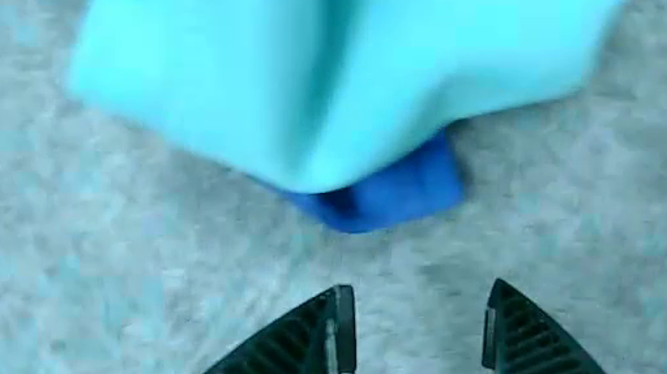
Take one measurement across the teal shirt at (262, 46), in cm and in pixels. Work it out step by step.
Real size ~ 9.8 cm
Edges: (76, 46), (599, 46)
Size in pixels = 599 - 76 = 523 px
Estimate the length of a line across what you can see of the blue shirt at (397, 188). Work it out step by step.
Real size ~ 3.8 cm
Edges: (318, 217), (456, 167)
Size in pixels = sqrt((456 - 318)**2 + (217 - 167)**2) = 147 px
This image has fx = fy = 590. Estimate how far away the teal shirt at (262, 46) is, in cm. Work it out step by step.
Depth = focal length * real size / size in pixels = 590 * 9.8 / 523 = 11.1 cm
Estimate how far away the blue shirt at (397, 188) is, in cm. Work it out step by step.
Depth = focal length * real size / size in pixels = 590 * 3.8 / 147 = 15.3 cm
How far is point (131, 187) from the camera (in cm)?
15.8
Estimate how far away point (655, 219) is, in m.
0.170
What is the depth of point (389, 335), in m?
0.168
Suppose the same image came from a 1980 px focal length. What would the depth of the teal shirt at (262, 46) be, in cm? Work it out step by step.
Depth = focal length * real size / size in pixels = 1980 * 9.8 / 523 = 37.1 cm
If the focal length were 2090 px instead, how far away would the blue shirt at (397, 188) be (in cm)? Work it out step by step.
Depth = focal length * real size / size in pixels = 2090 * 3.8 / 147 = 54.0 cm
